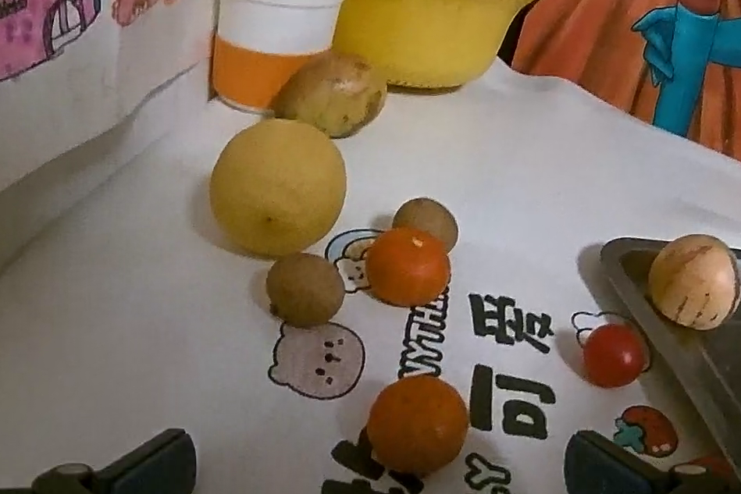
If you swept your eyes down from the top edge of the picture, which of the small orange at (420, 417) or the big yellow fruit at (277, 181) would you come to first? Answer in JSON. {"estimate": "the big yellow fruit"}
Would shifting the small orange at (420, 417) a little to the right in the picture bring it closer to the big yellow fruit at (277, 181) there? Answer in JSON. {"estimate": "no"}
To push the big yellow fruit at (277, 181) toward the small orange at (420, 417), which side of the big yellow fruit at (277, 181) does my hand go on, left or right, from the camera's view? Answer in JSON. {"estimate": "left"}
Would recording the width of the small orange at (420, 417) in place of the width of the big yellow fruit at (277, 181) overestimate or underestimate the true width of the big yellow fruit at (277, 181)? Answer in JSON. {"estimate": "underestimate"}
